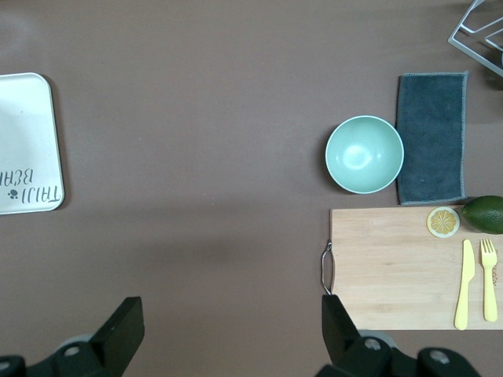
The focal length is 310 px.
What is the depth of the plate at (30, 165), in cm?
60.4
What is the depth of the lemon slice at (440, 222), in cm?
57.2
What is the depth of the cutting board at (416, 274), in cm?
59.7
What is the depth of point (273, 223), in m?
0.587
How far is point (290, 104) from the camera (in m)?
0.570
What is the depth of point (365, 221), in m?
0.571
